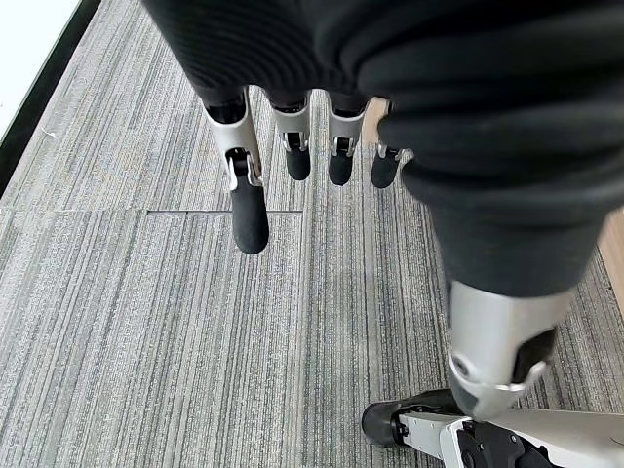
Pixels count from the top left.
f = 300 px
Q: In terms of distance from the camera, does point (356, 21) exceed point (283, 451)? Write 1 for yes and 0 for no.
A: 0
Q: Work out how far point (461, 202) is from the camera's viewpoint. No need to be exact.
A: 2 inches.
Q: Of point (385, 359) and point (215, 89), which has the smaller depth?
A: Point (215, 89).
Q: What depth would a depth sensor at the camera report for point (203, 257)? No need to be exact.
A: 22 inches.
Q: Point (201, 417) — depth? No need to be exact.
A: 18 inches.
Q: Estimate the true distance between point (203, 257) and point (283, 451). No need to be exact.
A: 14 inches.
